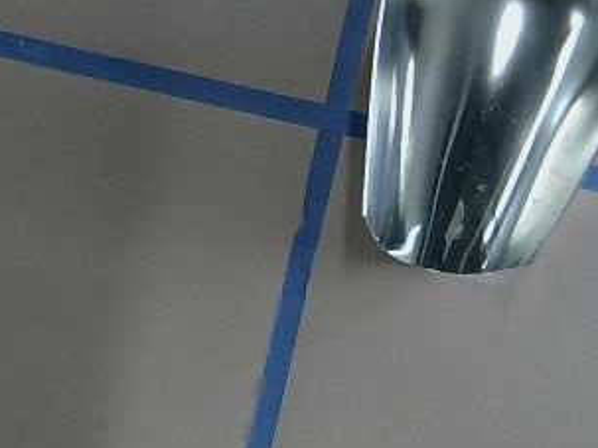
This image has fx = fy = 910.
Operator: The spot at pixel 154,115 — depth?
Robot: 13.9 inches.
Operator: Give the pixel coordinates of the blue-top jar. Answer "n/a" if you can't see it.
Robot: n/a
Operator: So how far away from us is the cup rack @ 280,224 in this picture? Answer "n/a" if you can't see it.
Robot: n/a
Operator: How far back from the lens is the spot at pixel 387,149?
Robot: 13.5 inches.
